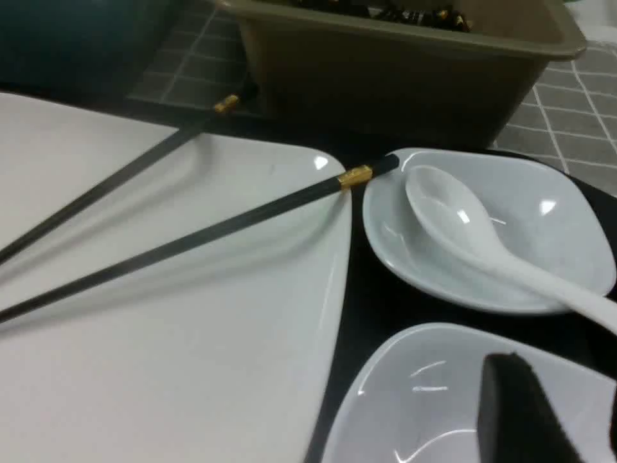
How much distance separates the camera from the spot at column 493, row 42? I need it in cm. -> 32.9
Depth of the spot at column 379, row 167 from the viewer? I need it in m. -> 0.318
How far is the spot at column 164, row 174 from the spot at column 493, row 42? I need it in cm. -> 20.3
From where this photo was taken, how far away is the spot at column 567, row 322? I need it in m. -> 0.276
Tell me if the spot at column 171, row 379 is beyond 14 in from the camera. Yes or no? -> No.
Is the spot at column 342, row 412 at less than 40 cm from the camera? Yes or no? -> Yes.
